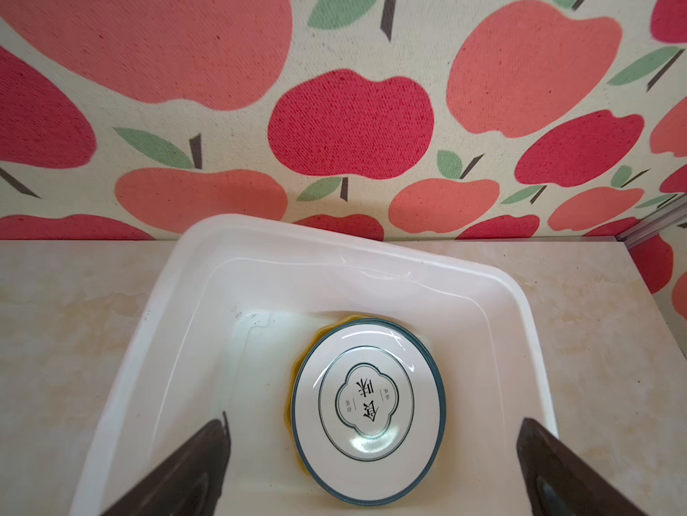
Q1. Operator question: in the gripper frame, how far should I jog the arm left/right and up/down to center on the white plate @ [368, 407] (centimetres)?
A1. 0.1 centimetres left, 21.1 centimetres down

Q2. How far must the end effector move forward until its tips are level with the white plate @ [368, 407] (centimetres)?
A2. approximately 18.0 centimetres

